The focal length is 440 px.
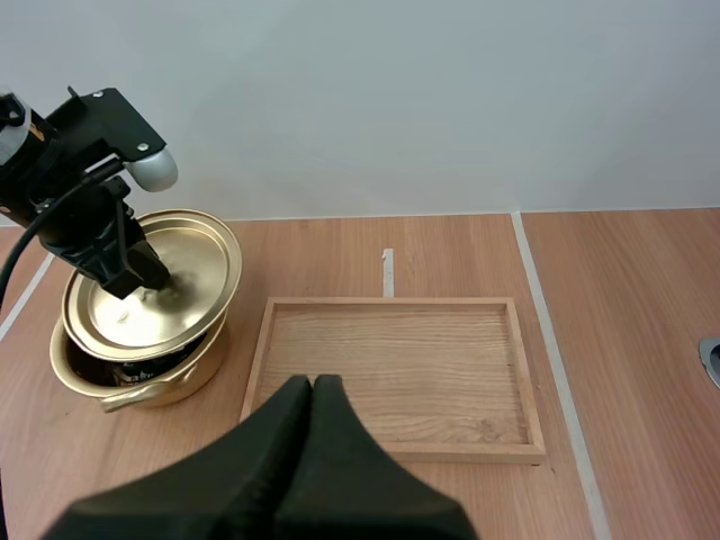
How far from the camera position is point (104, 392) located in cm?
35.8

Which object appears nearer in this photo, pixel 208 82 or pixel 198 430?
pixel 198 430

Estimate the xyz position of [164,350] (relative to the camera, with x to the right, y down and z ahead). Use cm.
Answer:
(-17.0, 6.6, 37.4)

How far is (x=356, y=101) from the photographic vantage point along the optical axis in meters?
0.457

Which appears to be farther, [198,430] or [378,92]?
[378,92]

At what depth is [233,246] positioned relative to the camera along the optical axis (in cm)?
42.7

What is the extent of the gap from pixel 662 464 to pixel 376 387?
0.813 ft

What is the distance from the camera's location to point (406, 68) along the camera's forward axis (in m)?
0.427

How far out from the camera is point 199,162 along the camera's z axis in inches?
20.66

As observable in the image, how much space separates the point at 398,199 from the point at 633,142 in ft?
0.886

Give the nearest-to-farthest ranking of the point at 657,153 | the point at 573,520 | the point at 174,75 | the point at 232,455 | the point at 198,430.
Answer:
1. the point at 232,455
2. the point at 573,520
3. the point at 198,430
4. the point at 174,75
5. the point at 657,153

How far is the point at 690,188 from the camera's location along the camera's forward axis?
0.524 meters

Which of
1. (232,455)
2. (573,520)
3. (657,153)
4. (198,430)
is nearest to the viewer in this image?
(232,455)

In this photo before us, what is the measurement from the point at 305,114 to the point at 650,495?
18.56 inches

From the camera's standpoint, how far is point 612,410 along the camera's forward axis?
39.2 centimetres

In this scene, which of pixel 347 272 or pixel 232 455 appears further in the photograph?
pixel 347 272

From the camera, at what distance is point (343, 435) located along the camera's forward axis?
0.268 ft

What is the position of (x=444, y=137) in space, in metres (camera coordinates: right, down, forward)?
(0.091, -0.151, 0.486)

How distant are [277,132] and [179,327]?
0.239m

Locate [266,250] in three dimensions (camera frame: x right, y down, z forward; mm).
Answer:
(-123, -29, 555)

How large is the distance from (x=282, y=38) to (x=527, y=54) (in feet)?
0.759

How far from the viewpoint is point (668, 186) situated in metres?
0.522

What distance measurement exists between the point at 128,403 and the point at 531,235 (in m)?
0.461
